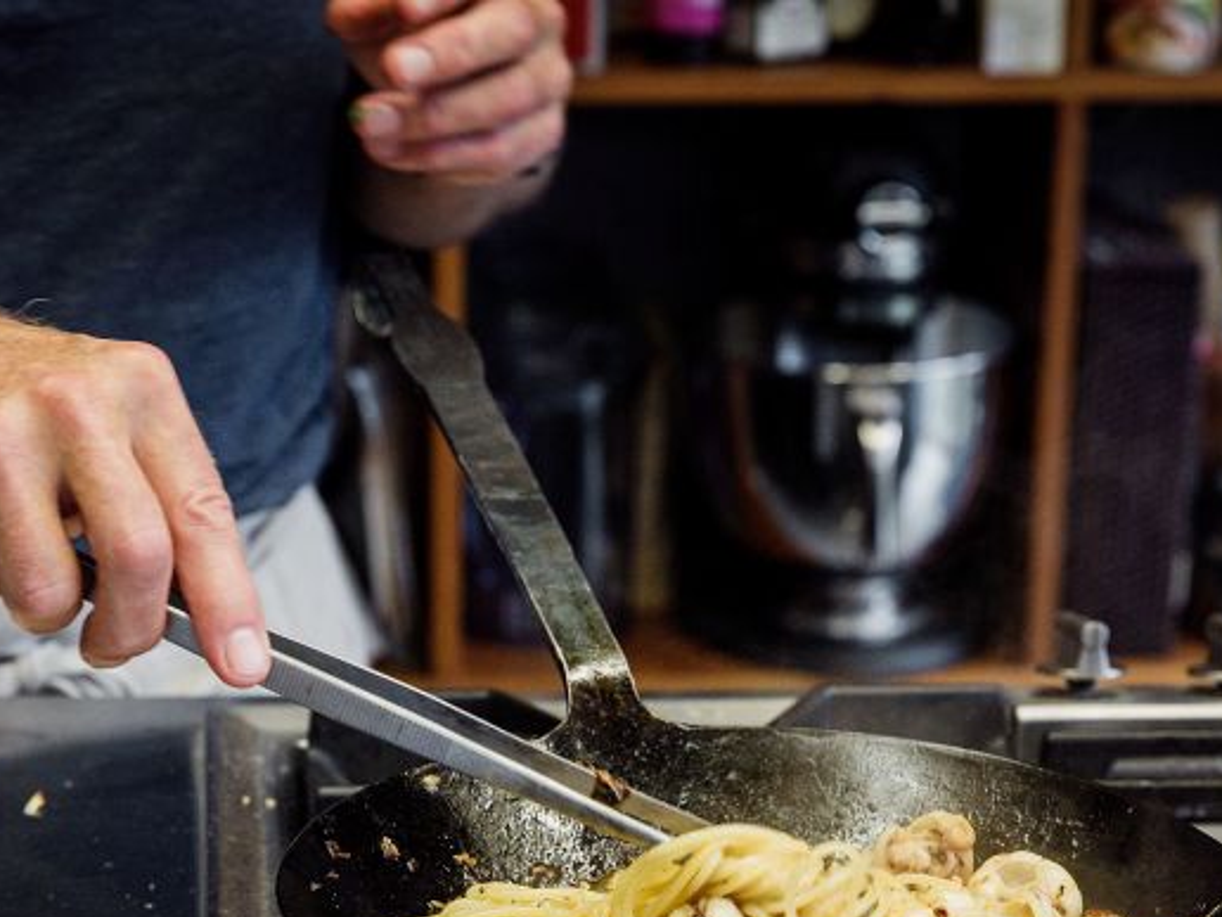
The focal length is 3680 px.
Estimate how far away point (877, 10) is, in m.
2.251
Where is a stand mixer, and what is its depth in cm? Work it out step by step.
Location: (846, 449)
Endpoints: (818, 667), (889, 174)
Size in pixels = √((889 - 818)² + (667 - 174)²) = 498 px
Physical size ≈ 30.2 cm
Distance = focal length × physical size / size in pixels = 3680 × 30.2 / 498 = 223.2 cm
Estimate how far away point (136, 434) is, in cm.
107.6
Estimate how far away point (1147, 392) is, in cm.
227.0
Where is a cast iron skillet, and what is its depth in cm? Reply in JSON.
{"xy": [718, 783], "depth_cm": 123.6}
